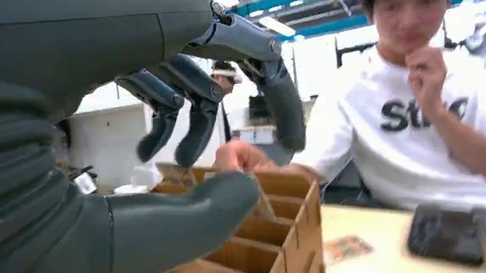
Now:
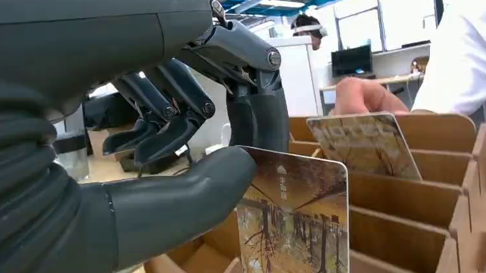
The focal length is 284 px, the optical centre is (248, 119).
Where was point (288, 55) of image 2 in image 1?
hidden
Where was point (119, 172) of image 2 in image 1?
hidden
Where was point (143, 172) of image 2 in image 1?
hidden
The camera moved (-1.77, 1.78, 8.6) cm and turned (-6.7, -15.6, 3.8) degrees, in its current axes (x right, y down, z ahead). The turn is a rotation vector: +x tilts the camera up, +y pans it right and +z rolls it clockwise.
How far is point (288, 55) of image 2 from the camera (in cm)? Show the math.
Same point in image 1: hidden, so can't triangulate
Estimated depth: about 47.9 cm
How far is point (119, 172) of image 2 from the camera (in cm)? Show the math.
Same point in image 1: hidden, so can't triangulate
Estimated depth: about 67.1 cm
